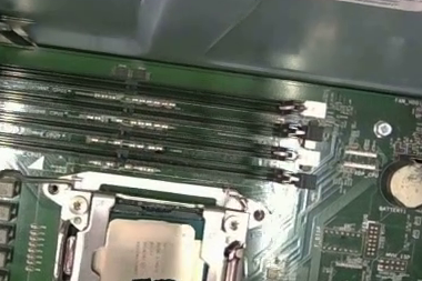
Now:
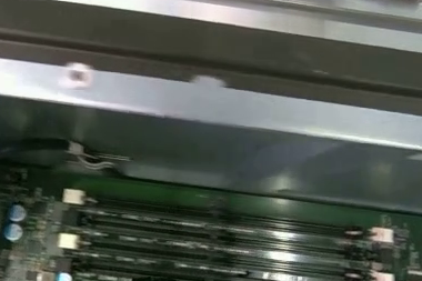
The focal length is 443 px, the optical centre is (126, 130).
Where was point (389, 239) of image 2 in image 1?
[324, 115]
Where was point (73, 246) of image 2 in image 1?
out of view
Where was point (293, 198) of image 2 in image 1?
[221, 68]
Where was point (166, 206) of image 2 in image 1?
[77, 76]
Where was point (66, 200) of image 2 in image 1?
out of view
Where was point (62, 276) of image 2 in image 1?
out of view
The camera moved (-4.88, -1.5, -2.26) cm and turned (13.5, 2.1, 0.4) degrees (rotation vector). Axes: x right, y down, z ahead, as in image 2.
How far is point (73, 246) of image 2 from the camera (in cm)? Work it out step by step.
In image 1: out of view, so can't triangulate
Depth ≈ 19.6 cm
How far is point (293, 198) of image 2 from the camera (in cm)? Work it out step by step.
In image 1: (221, 68)
Lens distortion: small
Corrected for the turn = (221, 68) rotated by (-13.5, -2.1, -0.4) degrees = (204, 172)
Parallax in x = 204 − 293 = -89 px
Pixels from centre = 204 − 126 = 78 px
Depth = (focal length × move right − pixels from centre × move ahead) / parallax = (443 × (-4.88) − 78 × (-2.26)) / (-89) = (-2161.84 − (-176.28)) / (-89) = -1985.56 / (-89) = 22.3 cm
